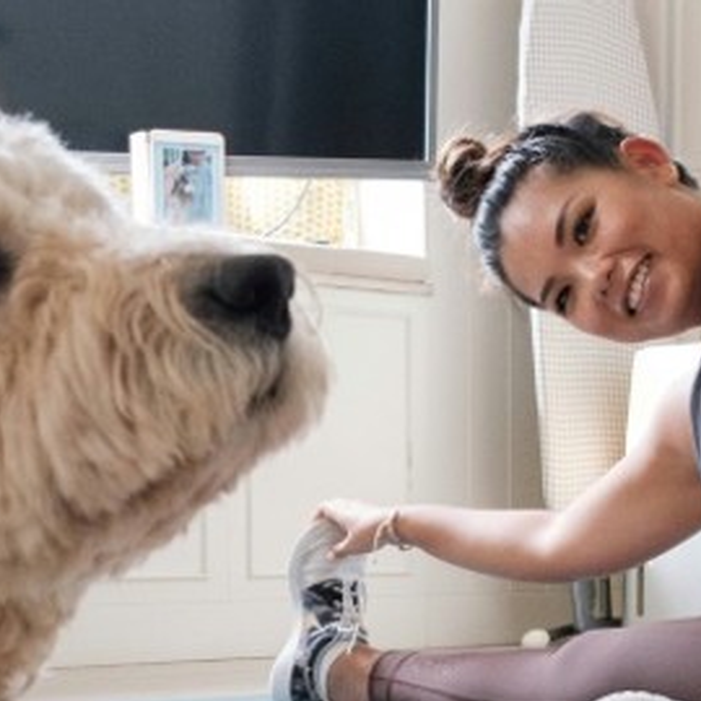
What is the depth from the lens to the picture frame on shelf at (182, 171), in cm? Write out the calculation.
Edges: (176, 129), (176, 225)
Real size across the view ≈ 22.7 cm
Size in the image = 225 − 129 = 96 px
Focal length ≈ 1600 px
Distance from the camera = focal length × real size ÷ size in the image = 1600 × 22.7 ÷ 96 = 378.3 cm
